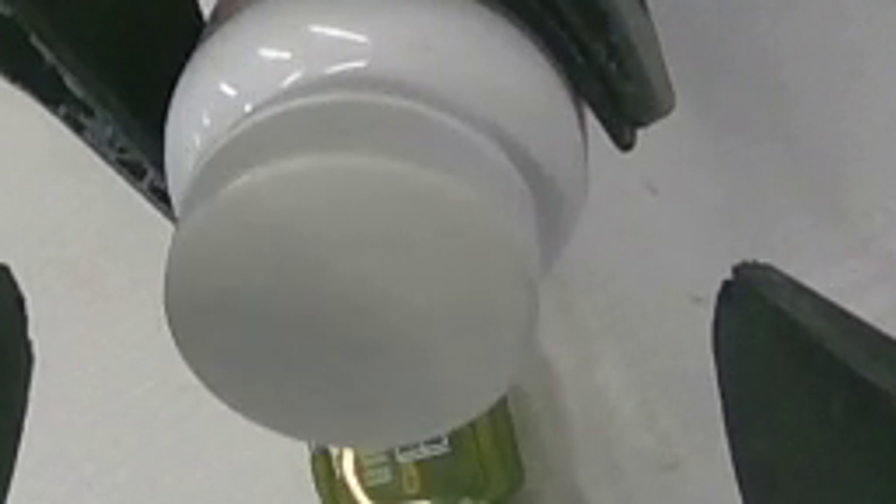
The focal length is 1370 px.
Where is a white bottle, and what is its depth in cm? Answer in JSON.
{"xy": [369, 138], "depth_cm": 13.3}
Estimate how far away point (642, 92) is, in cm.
16.4
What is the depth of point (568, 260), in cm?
30.1
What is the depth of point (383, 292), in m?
0.136
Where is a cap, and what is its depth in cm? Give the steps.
Location: (355, 267)
Endpoints: (169, 271), (540, 271)
Size in the image = 540 - 169 = 371 px
Physical size: about 3.7 cm
Distance = focal length * physical size / size in the image = 1370 * 3.7 / 371 = 13.7 cm
